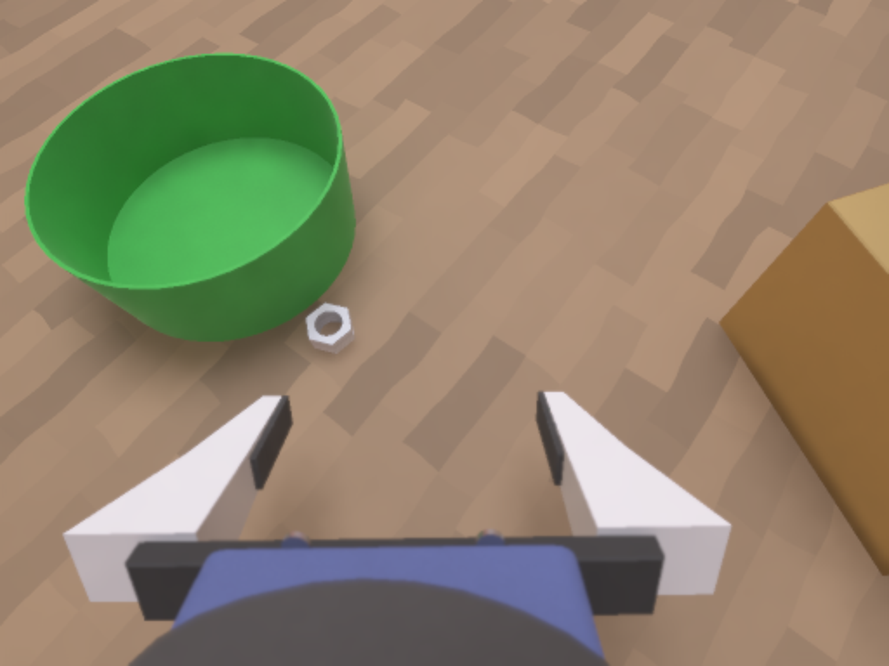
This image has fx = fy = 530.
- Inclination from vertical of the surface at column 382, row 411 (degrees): 90
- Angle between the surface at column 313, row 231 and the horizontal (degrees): 85
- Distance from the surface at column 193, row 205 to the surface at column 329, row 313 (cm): 9
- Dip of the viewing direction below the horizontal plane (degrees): 63
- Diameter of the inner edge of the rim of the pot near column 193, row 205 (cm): 11
